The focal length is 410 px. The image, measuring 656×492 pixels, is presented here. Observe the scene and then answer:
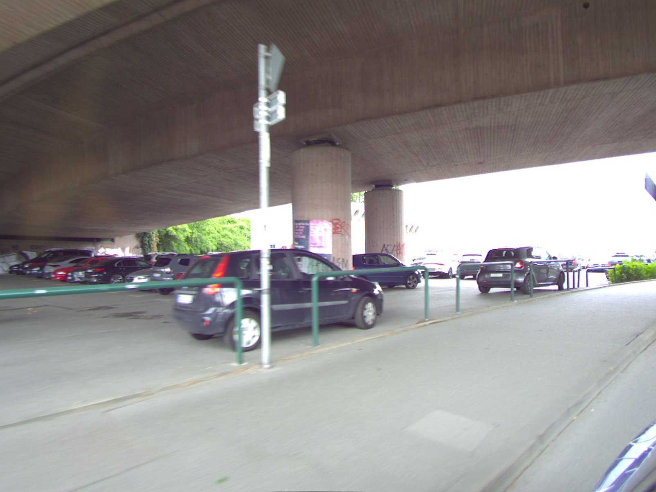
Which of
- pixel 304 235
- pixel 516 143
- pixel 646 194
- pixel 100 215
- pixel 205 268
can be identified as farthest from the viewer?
pixel 646 194

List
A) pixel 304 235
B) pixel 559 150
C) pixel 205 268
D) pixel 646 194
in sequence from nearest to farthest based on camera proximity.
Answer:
pixel 205 268 → pixel 304 235 → pixel 559 150 → pixel 646 194

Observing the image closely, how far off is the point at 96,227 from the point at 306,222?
26.1m

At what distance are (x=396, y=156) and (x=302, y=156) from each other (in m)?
4.79

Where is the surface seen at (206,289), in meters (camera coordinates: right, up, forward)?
(-1.72, -0.59, 5.67)

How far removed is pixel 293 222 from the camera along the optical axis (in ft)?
43.0

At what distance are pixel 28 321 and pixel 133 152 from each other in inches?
326

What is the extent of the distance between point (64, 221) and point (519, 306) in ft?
97.0

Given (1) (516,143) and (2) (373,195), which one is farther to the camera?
(2) (373,195)

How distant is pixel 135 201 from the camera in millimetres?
21790

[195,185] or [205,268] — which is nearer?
[205,268]

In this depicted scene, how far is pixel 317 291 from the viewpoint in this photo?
597cm

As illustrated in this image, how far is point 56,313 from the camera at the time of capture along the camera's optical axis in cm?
1125

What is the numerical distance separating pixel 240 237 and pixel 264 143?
70.0 metres

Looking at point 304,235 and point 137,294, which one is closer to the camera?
point 304,235

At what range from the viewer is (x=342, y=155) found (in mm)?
12755

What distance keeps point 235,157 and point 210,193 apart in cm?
632

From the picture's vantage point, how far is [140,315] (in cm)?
1038

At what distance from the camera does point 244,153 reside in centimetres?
1452

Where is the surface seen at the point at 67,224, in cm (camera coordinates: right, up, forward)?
(-1944, 151, 2978)

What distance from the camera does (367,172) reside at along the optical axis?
59.0ft

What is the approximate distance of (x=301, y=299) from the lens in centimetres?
636

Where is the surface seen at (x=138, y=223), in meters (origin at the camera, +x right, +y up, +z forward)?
(-14.38, 1.62, 30.42)
